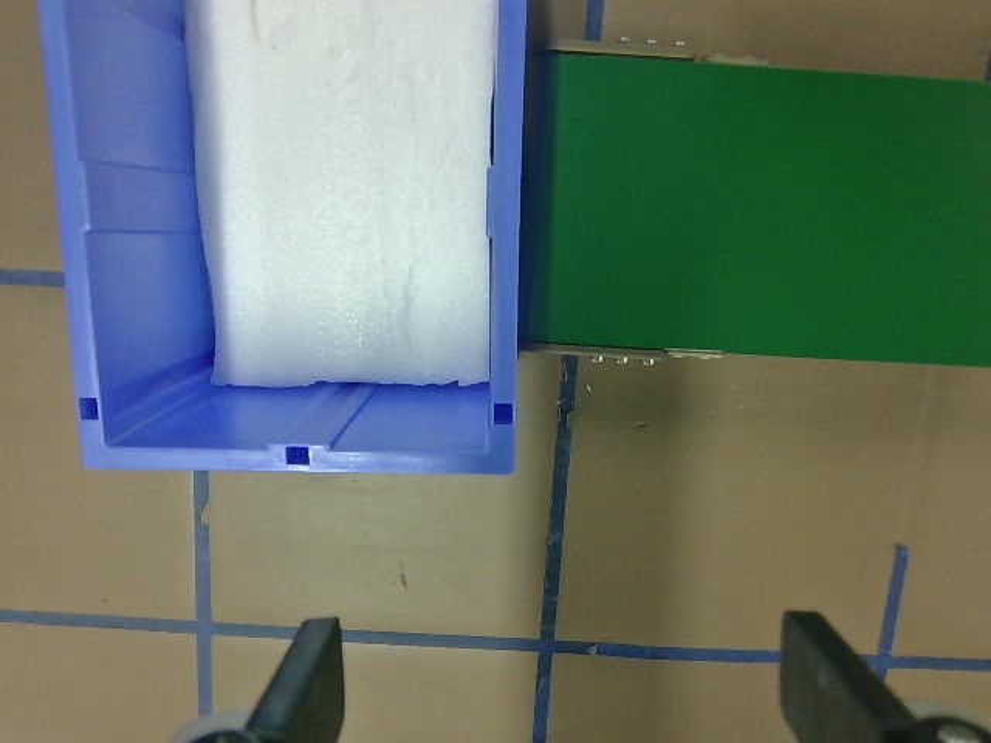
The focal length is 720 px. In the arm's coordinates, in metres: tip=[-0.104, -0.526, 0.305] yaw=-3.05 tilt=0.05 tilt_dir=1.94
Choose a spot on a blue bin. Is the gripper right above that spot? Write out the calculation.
Blue bin: at (152, 414)
Where the gripper would land: (524, 438)
Error right in the image ≈ -0.190 m
Error up in the image ≈ 0.007 m
Image right, in the arm's axes = (cos(yaw), sin(yaw)) = (cos(-3.05), sin(-3.05)) = (-0.996, -0.091)
Image up, in the arm's axes = (-sin(yaw), cos(yaw)) = (0.091, -0.996)
Move = error right × image right + error up × image up = -0.190 × (-0.996, -0.091) + 0.007 × (0.091, -0.996) = (0.190, 0.010) m
New position = tip + move = (-0.104, -0.526) + (0.190, 0.010) = (0.086, -0.516) m
Length of the move = √(0.190² + 0.010²) = 0.190 m
Lined up (within 0.02 m)? 0.190 ≥ 0.02, so no
